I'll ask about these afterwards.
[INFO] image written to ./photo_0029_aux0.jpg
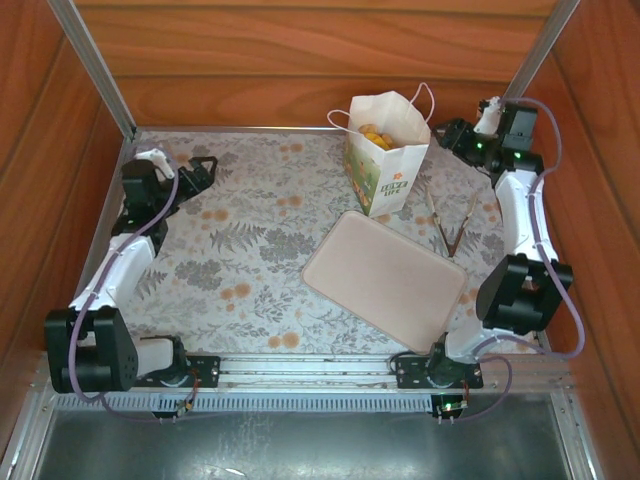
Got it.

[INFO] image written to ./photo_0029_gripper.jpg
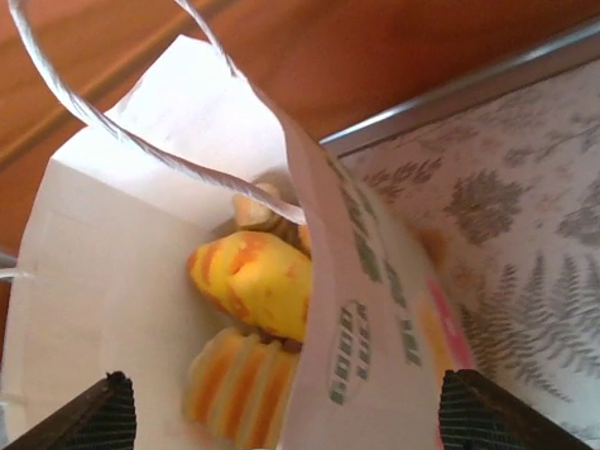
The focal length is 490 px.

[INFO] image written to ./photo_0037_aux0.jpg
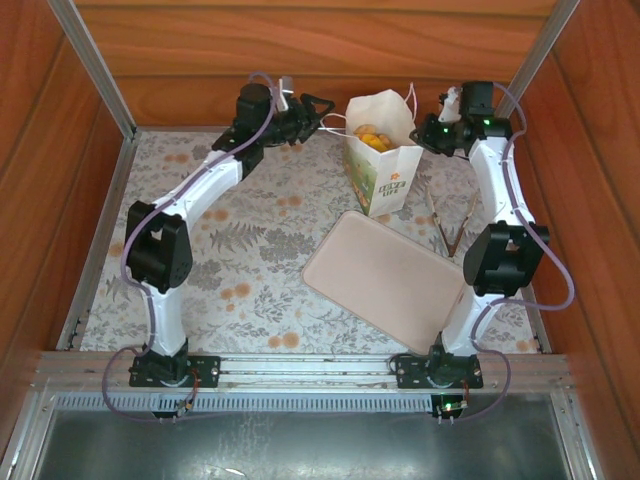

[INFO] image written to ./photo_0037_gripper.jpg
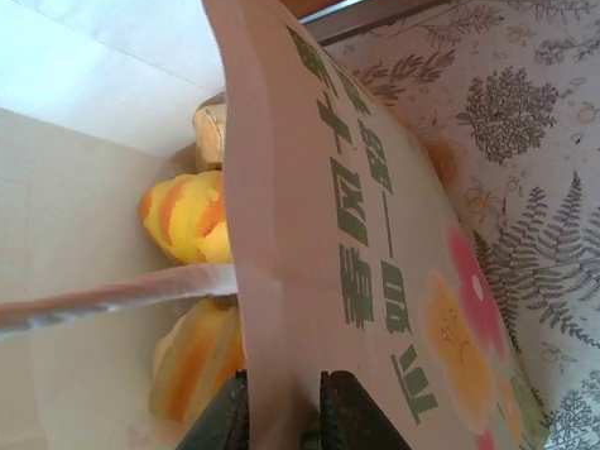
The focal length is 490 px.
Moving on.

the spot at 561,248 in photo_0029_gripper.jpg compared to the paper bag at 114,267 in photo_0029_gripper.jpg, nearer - The paper bag at 114,267 in photo_0029_gripper.jpg
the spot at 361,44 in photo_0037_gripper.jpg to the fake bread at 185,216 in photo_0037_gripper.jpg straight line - 0.241 m
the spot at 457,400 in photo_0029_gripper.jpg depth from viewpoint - 0.092 m
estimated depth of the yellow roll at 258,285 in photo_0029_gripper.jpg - 0.276 m
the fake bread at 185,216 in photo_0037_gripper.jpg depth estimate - 0.217 m
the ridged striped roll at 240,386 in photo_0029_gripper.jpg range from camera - 0.275 m
